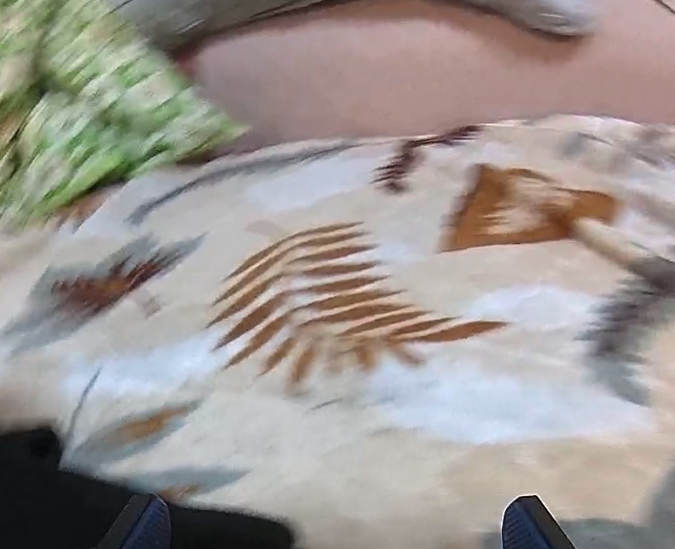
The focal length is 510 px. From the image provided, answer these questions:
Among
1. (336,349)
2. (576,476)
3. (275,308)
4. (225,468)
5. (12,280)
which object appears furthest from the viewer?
(12,280)

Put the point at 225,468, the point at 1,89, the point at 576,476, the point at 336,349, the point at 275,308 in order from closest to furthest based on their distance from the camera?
the point at 576,476 < the point at 225,468 < the point at 336,349 < the point at 275,308 < the point at 1,89

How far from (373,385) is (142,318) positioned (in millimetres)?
161

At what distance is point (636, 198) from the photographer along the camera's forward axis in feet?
1.02

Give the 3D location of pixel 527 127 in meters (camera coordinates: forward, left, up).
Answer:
(0.472, -0.187, 0.152)

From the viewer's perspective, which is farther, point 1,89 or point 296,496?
point 1,89

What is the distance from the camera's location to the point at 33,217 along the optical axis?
48.7cm

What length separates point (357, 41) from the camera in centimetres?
53.2

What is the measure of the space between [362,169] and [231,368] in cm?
24.5

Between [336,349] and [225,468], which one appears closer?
[225,468]

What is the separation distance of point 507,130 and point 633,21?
0.21 metres

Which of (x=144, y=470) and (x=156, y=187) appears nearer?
(x=144, y=470)

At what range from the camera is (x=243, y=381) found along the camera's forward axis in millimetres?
238

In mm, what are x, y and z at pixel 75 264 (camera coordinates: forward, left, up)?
(390, 218, 15)

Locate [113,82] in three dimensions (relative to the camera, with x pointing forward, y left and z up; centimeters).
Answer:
(51.3, 24.8, 22.7)

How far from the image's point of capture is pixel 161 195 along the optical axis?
47.9 centimetres

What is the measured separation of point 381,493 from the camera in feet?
0.57

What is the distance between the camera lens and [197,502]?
18.3 cm

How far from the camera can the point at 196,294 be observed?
31.5cm

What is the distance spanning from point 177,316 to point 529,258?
0.21 m

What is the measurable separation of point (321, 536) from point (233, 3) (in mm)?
559

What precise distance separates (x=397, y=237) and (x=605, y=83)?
340 millimetres

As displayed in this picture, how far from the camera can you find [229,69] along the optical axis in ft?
1.90
